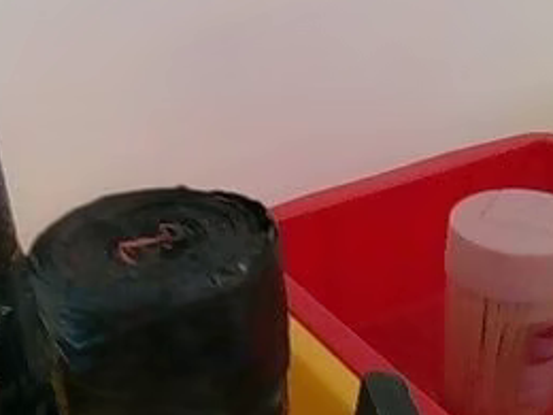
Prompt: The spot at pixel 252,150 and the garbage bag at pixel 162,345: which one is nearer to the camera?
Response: garbage bag at pixel 162,345

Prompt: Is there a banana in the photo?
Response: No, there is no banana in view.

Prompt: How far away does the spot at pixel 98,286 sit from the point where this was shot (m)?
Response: 0.136

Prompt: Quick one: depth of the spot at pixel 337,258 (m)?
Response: 0.382

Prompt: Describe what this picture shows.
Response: A black roll that looks like garbage bags stands beside a red bin holding a pale-lidded container of thin sticks, with some yellow visible below the bin's rim and a pale background behind.

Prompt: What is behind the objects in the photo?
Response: Behind them is a plain, pale wall-like background.

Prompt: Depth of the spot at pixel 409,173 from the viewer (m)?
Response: 0.396

